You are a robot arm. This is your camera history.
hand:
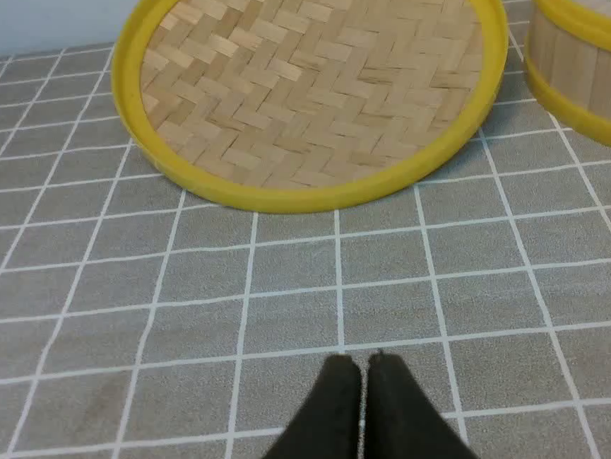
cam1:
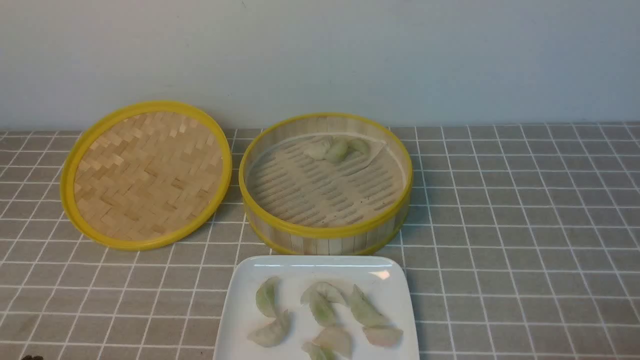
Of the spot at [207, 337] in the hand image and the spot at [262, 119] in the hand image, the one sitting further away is the spot at [262, 119] in the hand image.
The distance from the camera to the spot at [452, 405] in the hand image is 260 mm.
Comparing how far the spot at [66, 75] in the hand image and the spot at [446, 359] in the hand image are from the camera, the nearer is the spot at [446, 359] in the hand image.
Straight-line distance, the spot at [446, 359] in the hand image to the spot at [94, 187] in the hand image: 258 mm.
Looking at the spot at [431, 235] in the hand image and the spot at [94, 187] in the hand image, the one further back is the spot at [94, 187] in the hand image.
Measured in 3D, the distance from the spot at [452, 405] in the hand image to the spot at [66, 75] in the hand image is 440 mm.
